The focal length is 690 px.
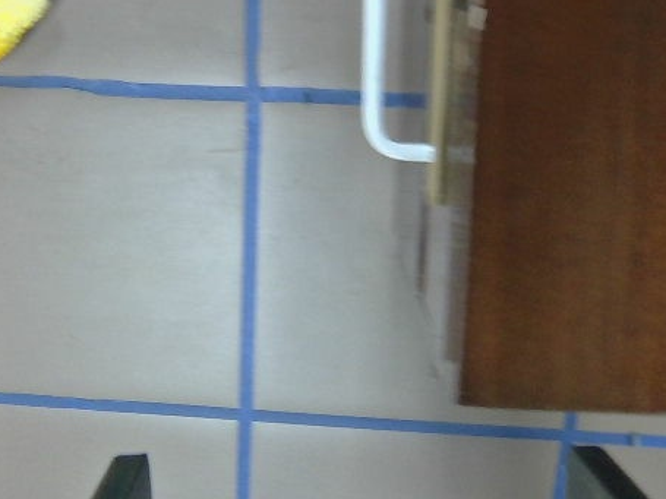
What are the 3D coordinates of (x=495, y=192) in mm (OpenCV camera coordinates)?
(63, -22, 267)

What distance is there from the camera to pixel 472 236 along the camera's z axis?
271 millimetres

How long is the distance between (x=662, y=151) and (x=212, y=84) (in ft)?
0.94

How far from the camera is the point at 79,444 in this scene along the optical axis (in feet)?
1.76

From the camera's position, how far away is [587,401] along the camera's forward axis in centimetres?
28.7

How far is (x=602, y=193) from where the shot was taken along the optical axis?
0.27 metres

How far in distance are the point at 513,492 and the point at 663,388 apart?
0.29 m

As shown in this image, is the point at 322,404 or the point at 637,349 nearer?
the point at 637,349

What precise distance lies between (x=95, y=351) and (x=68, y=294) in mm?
49

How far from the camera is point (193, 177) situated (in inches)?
18.57

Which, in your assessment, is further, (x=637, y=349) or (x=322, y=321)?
(x=322, y=321)

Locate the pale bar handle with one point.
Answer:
(375, 31)

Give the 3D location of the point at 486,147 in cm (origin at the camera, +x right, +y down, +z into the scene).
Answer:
(5.9, -3.9, 26.3)

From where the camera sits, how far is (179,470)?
1.789 ft

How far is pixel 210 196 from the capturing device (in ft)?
1.56

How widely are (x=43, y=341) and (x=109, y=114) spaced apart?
0.18 metres

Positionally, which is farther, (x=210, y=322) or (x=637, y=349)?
(x=210, y=322)

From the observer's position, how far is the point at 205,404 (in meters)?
0.53
